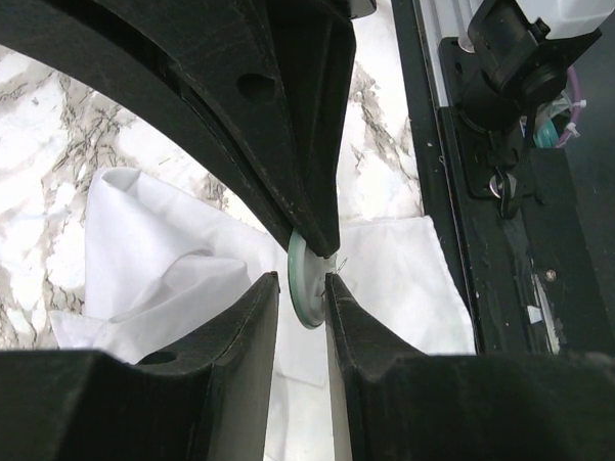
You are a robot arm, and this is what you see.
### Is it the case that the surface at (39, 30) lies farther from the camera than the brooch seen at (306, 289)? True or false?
false

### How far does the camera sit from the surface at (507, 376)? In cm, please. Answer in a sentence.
Along the camera's viewing axis, the surface at (507, 376) is 3.2 centimeters out.

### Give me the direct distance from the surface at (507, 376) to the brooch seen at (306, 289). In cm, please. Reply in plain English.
Straight-line distance, the surface at (507, 376) to the brooch seen at (306, 289): 10.4 centimeters.

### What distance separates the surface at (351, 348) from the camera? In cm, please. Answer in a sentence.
Measured from the camera, the surface at (351, 348) is 8.0 centimeters away.

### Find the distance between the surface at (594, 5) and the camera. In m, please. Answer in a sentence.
Measured from the camera, the surface at (594, 5) is 0.263 meters away.

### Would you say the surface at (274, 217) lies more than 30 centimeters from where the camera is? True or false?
false

